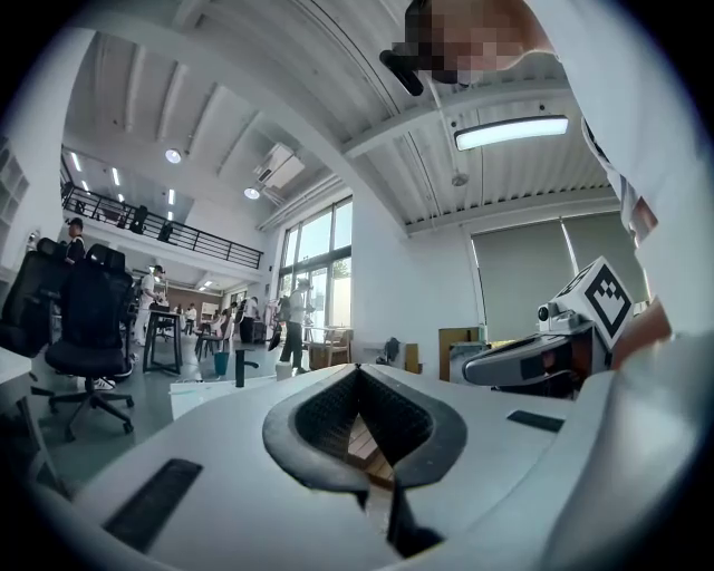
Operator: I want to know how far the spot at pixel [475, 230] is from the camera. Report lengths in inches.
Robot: 105.9
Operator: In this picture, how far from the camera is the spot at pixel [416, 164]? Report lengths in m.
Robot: 1.931
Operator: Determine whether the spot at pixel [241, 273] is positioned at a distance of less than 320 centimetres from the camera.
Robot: no
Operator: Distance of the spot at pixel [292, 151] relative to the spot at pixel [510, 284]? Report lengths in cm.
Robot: 644.2
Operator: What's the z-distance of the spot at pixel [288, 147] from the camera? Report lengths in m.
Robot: 4.072
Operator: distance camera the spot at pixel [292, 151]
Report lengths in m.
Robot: 4.224
